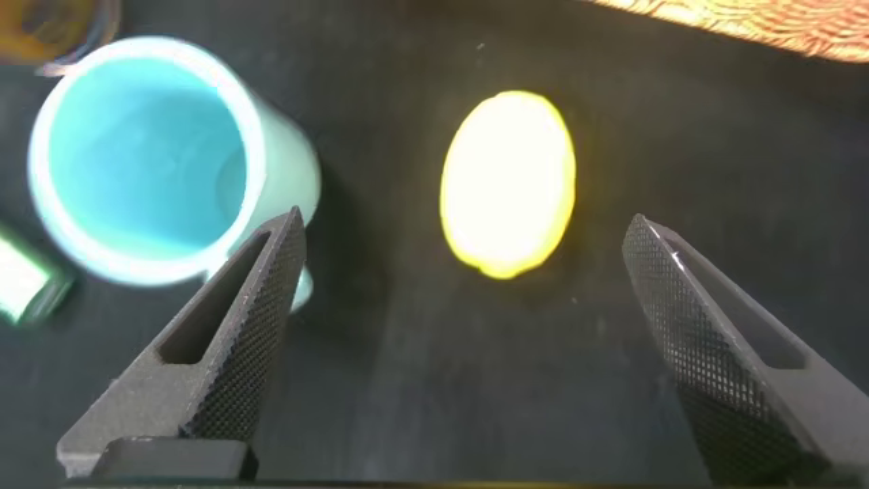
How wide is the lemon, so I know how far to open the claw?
roughly 5.9 centimeters
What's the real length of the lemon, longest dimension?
roughly 8.4 centimeters
